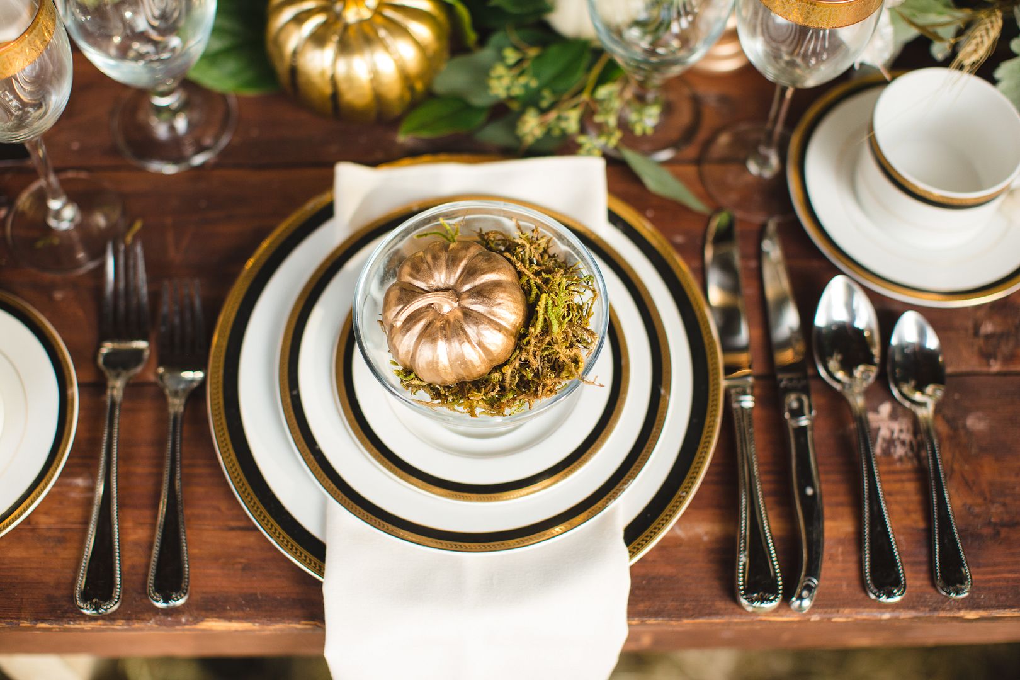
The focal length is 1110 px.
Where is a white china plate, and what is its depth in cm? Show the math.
Position in the image: (273, 442)
Opposite edges: (208, 393), (718, 390)
Apparent span = sqrt((718 - 208)^2 + (393 - 390)^2) = 510 px
Actual span ≈ 26.2 cm
Distance = focal length * actual span / apparent span = 1110 * 26.2 / 510 = 57.0 cm
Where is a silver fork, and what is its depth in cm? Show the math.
Position in the image: (118, 371)
Opposite edges: (93, 612), (136, 240)
Apparent span = sqrt((136 - 93)^2 + (612 - 240)^2) = 374 px
Actual span ≈ 20.1 cm
Distance = focal length * actual span / apparent span = 1110 * 20.1 / 374 = 59.7 cm
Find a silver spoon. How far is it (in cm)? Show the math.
Position in the image: (853, 378)
Opposite edges: (837, 277), (889, 602)
Apparent span = sqrt((889 - 837)^2 + (602 - 277)^2) = 329 px
Actual span ≈ 17.8 cm
Distance = focal length * actual span / apparent span = 1110 * 17.8 / 329 = 60.1 cm
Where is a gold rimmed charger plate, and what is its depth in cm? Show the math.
Position in the image: (313, 220)
Opposite edges: (207, 388), (717, 379)
Apparent span = sqrt((717 - 207)^2 + (388 - 379)^2) = 510 px
Actual span ≈ 26.2 cm
Distance = focal length * actual span / apparent span = 1110 * 26.2 / 510 = 57.0 cm
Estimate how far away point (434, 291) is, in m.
0.523
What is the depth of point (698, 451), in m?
0.562
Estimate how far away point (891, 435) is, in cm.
59.9
